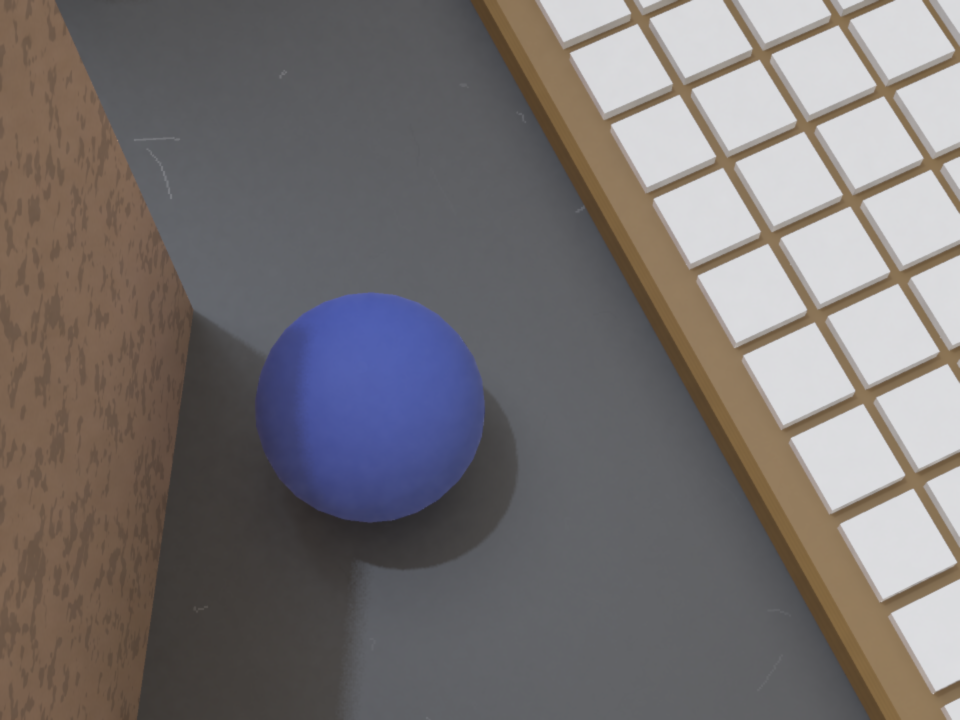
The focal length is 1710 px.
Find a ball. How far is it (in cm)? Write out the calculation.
Pixel: (370, 407)
Edge pixels: (261, 443), (478, 371)
Size in the image = sqrt((478 - 261)^2 + (443 - 371)^2) = 229 px
Real size ≈ 4.3 cm
Distance = focal length * real size / size in the image = 1710 * 4.3 / 229 = 32.1 cm
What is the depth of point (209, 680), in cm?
33.3
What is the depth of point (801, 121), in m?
0.359
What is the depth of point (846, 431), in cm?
33.1
